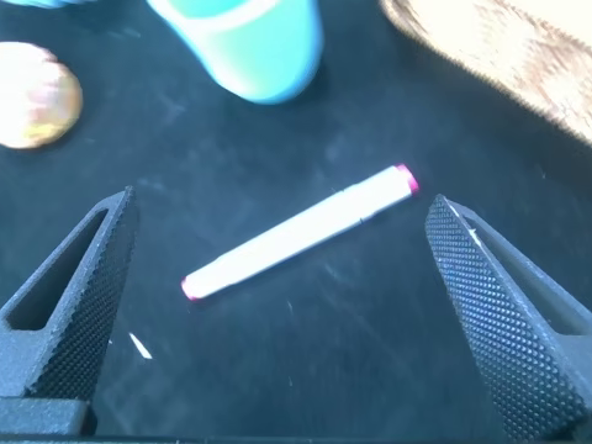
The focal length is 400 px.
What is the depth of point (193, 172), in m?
0.28
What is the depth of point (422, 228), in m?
0.23
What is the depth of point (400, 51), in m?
0.26
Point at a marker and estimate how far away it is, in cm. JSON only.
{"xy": [342, 211], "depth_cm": 23.8}
